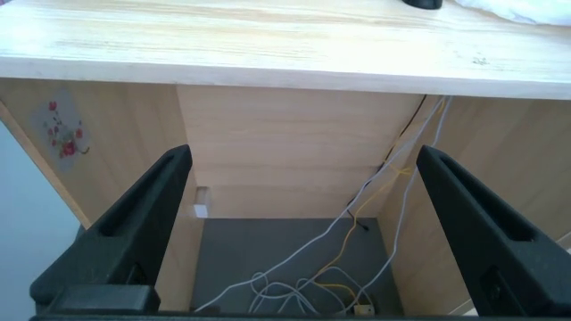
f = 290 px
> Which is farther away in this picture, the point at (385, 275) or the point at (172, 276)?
It would be the point at (385, 275).
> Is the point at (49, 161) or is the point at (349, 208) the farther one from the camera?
The point at (349, 208) is farther.
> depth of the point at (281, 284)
Roughly 1063 mm from the viewpoint.
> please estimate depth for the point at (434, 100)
Approximately 830 mm.
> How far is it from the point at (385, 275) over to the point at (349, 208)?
Estimated: 287 mm.
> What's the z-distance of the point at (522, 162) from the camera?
Close to 603 mm.
